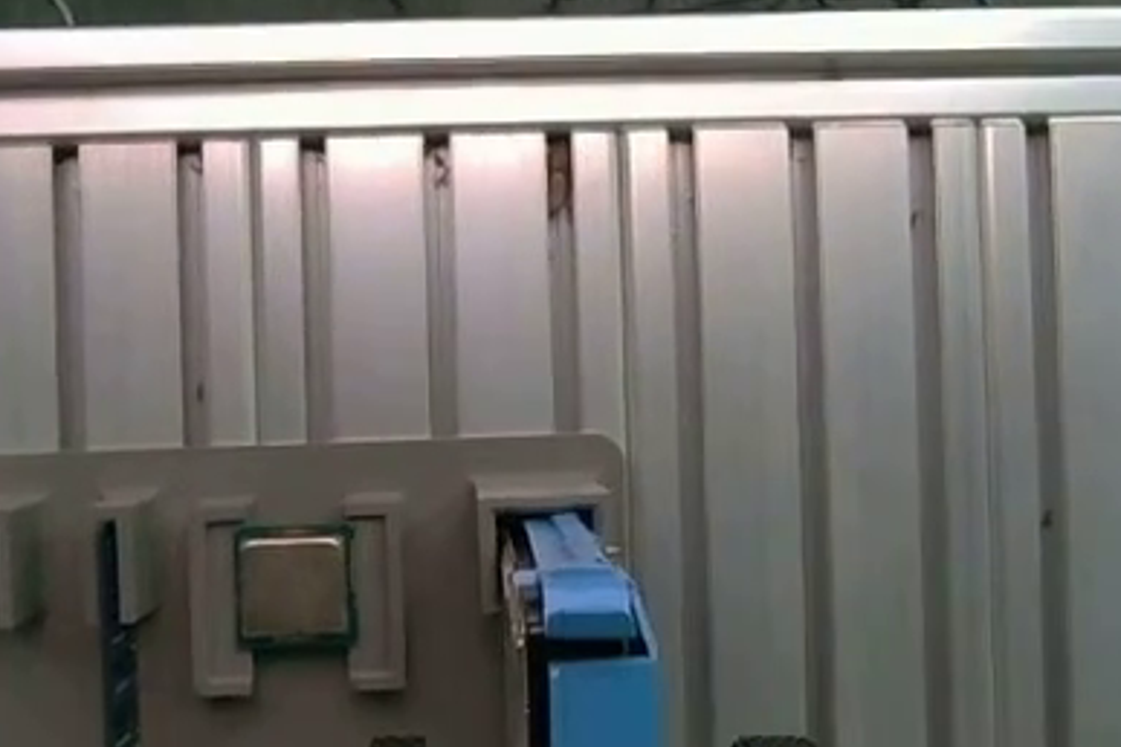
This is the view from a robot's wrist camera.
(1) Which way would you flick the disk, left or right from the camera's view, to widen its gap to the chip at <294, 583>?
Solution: right
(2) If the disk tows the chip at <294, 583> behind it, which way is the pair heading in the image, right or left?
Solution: right
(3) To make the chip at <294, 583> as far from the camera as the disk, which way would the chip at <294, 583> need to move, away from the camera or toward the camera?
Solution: toward the camera
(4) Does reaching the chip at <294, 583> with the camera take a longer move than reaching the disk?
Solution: yes
